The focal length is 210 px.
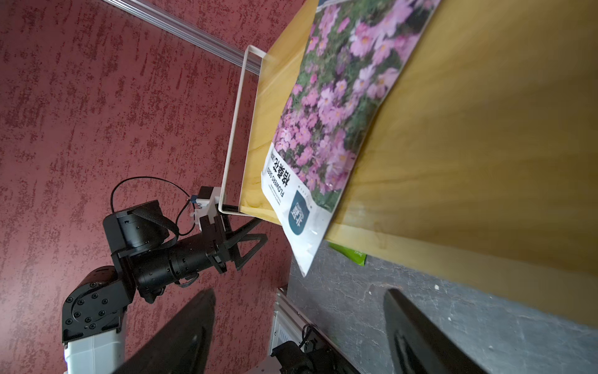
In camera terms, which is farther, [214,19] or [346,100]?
[214,19]

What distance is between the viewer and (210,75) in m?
0.662

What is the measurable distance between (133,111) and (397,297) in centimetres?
70.7

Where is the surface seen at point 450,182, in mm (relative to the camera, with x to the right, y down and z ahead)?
(53, 0, 71)

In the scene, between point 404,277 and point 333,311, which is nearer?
point 404,277

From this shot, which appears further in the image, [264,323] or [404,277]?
[264,323]

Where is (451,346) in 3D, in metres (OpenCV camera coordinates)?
(0.049, 0.047, 0.065)

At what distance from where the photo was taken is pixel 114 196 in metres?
0.541

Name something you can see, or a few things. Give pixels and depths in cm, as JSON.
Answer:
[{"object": "seed bag", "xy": [337, 107], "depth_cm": 11.8}]

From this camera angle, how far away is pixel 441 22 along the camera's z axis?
81mm

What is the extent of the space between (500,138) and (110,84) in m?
0.748

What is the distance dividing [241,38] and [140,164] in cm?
44.8

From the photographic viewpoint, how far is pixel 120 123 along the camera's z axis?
546 mm

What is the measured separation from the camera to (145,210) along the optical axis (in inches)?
12.18

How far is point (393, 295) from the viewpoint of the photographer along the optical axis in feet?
0.298

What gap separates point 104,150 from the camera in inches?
20.89

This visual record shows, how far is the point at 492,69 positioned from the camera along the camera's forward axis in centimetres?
6.7

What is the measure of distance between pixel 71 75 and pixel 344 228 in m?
0.732
